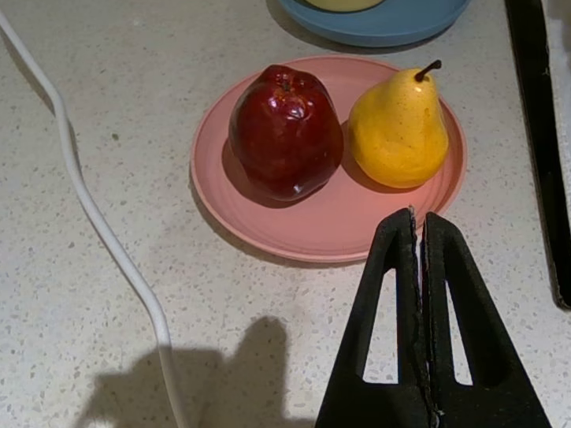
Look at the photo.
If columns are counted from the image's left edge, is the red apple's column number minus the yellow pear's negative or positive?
Negative.

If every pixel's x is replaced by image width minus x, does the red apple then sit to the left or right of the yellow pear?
Right.

